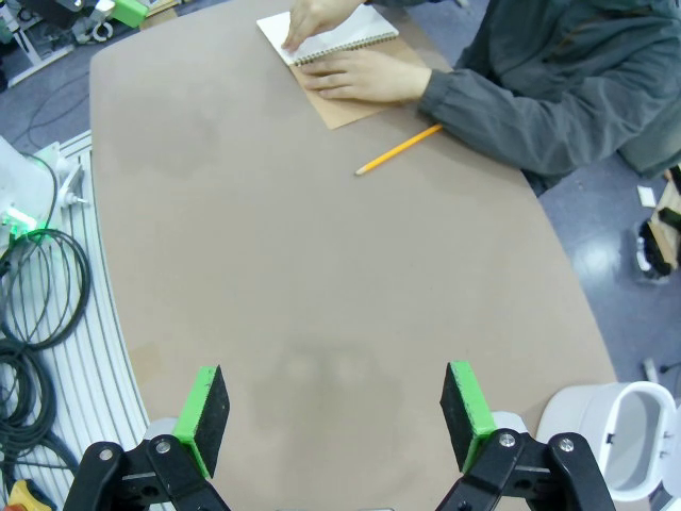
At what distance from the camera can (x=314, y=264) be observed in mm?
465

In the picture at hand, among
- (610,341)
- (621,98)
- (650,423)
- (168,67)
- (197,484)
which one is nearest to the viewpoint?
(197,484)

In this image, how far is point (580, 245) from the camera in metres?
1.48

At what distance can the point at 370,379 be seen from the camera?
1.409ft

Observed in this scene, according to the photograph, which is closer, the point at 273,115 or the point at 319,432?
the point at 319,432

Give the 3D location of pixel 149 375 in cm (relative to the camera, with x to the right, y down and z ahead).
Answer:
(-22.9, 13.2, 41.3)

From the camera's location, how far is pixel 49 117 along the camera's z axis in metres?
1.50

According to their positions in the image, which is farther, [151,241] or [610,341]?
[610,341]

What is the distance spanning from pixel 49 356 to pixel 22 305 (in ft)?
0.40

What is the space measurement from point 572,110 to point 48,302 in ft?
2.96

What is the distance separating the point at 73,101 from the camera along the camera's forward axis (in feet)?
5.03

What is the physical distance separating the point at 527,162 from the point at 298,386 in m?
0.42

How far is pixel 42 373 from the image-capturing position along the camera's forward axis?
1.650 ft

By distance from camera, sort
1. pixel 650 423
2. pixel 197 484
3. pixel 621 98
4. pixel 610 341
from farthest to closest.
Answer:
pixel 610 341 → pixel 621 98 → pixel 650 423 → pixel 197 484

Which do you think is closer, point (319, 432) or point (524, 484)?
point (524, 484)

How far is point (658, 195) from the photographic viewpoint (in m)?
1.61

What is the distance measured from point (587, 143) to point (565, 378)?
12.59 inches

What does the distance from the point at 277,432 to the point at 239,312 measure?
5.77 inches

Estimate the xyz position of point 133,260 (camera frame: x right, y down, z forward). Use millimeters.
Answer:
(-268, -6, 452)

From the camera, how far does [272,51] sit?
1.846 ft

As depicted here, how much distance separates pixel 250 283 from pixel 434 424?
0.901ft

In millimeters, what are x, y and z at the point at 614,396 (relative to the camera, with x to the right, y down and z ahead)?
(282, 135, 309)

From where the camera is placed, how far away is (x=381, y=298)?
0.46 meters
